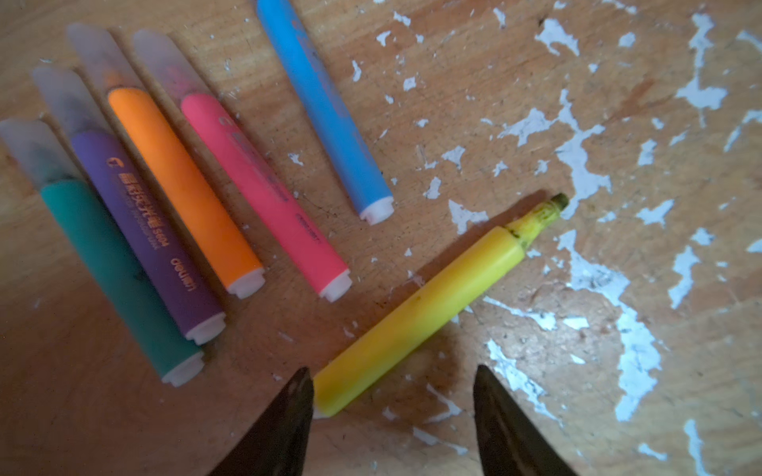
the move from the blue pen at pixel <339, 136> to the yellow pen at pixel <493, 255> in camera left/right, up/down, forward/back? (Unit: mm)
right by 57 millimeters, down by 43 millimeters, back by 6 millimeters

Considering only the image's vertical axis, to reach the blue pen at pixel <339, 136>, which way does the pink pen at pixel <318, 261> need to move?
up

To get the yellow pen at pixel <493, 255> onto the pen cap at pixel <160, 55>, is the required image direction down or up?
up

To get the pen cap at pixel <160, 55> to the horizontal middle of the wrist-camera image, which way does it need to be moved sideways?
right

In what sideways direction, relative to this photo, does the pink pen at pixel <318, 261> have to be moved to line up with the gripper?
right

